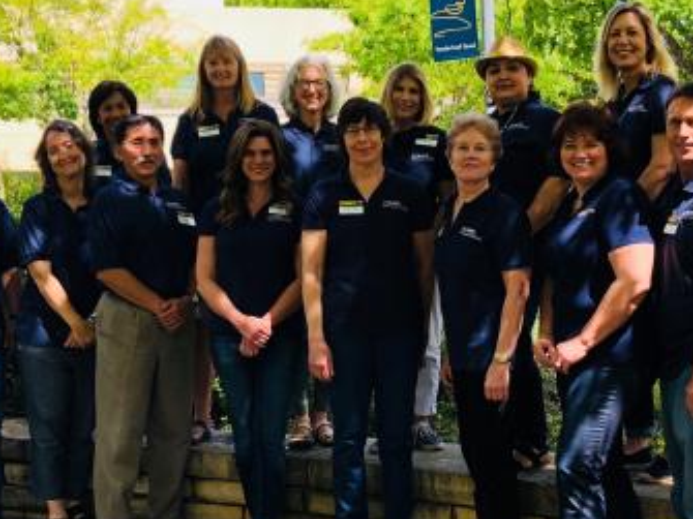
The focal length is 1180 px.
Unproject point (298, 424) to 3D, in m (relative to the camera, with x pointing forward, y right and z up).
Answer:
(6.03, -0.24, -0.85)

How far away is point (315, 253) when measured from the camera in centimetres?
526

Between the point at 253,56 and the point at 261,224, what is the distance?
41855 mm

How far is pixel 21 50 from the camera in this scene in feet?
107

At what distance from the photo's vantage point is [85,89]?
112 ft

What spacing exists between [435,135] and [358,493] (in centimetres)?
178

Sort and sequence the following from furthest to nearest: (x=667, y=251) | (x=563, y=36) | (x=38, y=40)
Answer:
1. (x=38, y=40)
2. (x=563, y=36)
3. (x=667, y=251)

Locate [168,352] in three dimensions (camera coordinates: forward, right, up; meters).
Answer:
(5.85, -0.87, -0.46)

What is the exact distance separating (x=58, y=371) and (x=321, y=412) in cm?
135

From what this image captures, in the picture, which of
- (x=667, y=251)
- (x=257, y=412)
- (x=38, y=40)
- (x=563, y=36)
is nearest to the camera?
(x=667, y=251)

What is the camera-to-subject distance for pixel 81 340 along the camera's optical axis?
599cm

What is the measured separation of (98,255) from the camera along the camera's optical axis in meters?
5.73

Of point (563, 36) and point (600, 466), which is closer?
point (600, 466)

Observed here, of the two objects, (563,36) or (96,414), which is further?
(563,36)

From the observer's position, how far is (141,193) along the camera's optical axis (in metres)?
5.82

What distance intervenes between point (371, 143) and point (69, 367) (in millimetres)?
2078

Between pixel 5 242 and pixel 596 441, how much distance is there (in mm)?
3502

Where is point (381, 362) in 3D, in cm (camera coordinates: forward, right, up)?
(513, 15, -45)

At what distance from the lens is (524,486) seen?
16.3ft

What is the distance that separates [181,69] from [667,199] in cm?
3170

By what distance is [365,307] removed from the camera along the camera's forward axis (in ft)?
16.8

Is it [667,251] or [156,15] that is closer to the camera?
[667,251]

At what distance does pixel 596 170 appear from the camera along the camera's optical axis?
179 inches
